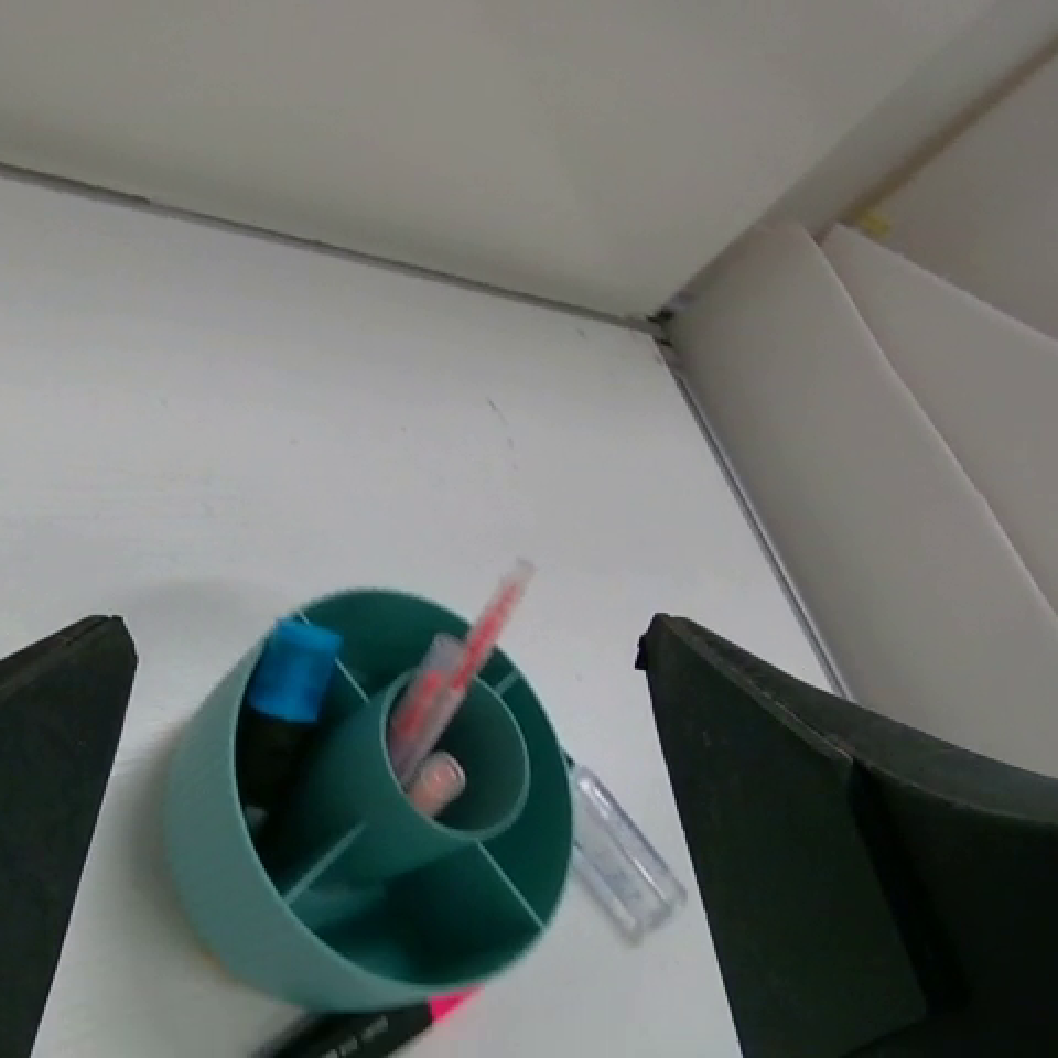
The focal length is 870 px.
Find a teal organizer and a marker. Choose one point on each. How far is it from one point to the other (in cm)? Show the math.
Teal organizer: at (378, 904), depth ≈ 34.7 cm
Marker: at (353, 1026), depth ≈ 33.4 cm
Difference in the image plane ≈ 4.3 cm
Depth difference = 34.7 − 33.4 = 1.3 cm
Total distance = √(difference in the image plane² + depth difference²) = √(4.3² + 1.3²) = 4.5 cm
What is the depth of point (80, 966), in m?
0.304
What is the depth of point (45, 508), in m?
0.386
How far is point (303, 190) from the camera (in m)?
0.578
